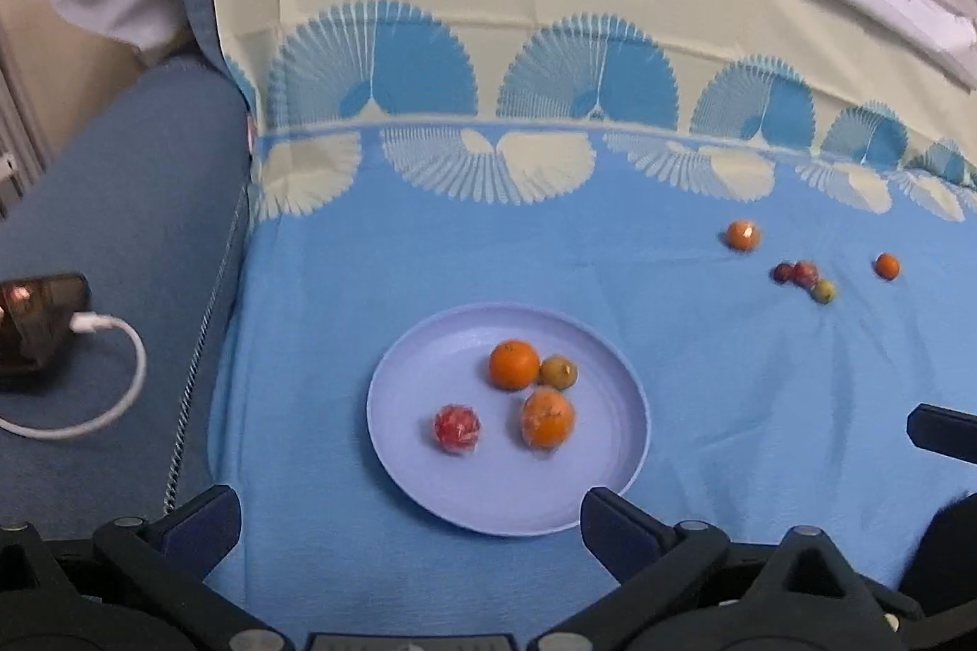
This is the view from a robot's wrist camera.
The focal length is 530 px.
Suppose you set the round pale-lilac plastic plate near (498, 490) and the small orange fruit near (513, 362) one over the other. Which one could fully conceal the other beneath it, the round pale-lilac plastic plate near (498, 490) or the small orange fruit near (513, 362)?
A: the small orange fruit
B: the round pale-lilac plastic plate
B: the round pale-lilac plastic plate
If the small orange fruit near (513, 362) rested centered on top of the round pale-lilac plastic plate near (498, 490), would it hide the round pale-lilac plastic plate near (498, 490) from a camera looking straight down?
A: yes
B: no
B: no
